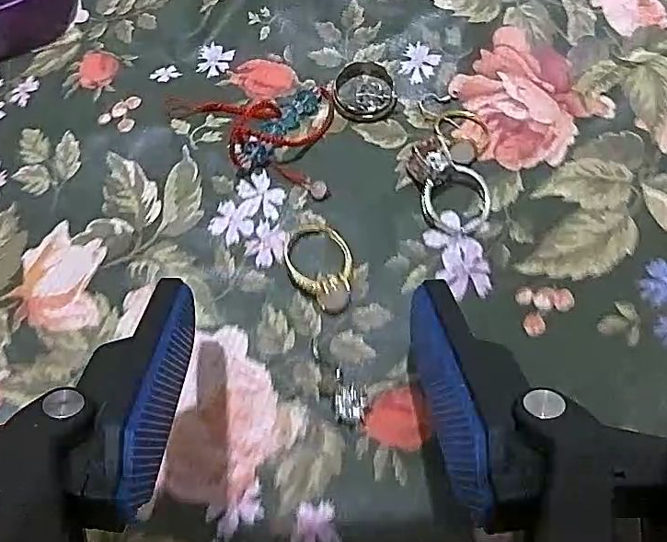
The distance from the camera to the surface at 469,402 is 88mm.
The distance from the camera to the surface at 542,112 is 176mm.
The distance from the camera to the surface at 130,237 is 161mm.
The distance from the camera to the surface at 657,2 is 177mm.
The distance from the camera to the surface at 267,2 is 194mm.
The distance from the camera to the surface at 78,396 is 82mm.
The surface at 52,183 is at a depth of 169mm.
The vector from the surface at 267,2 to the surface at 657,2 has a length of 154mm.
